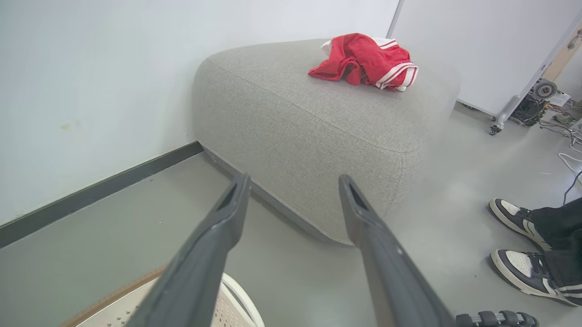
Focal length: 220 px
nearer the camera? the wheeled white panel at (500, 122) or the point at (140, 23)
The point at (140, 23).
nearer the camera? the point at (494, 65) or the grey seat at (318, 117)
The grey seat at (318, 117).
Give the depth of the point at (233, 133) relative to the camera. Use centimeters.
About 47.6 cm.
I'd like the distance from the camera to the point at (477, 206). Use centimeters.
About 78.8 cm.
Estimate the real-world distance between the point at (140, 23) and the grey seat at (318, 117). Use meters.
About 0.395 m.
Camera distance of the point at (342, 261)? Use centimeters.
About 53.1 cm.
